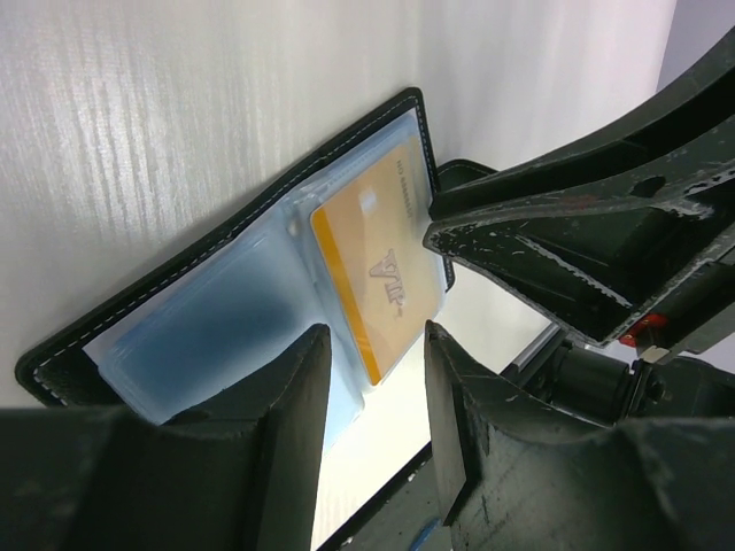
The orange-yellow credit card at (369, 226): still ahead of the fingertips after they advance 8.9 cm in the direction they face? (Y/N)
N
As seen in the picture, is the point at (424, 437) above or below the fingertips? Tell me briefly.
The point at (424, 437) appears below the fingertips in the picture.
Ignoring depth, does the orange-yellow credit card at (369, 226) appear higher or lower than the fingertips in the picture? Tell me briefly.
In the picture, the orange-yellow credit card at (369, 226) appears higher than the fingertips.
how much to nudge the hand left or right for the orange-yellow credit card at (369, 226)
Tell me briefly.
Maybe 0.3 cm to the left.
